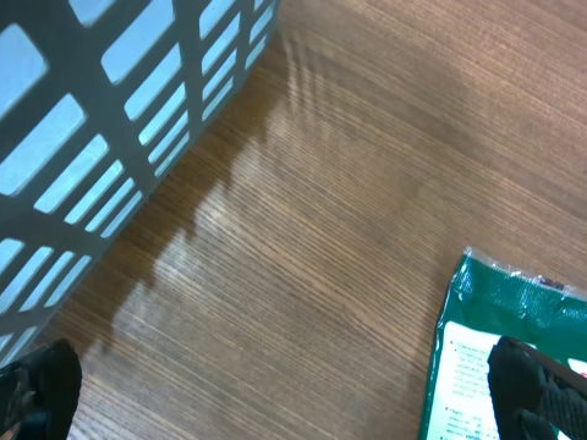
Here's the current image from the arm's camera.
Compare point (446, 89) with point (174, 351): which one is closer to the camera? In the comparison between point (446, 89) and point (174, 351), the closer to the camera is point (174, 351).
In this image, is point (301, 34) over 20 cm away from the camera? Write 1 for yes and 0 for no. 1
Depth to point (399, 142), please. Looking through the camera, point (399, 142) is about 25.8 cm away.
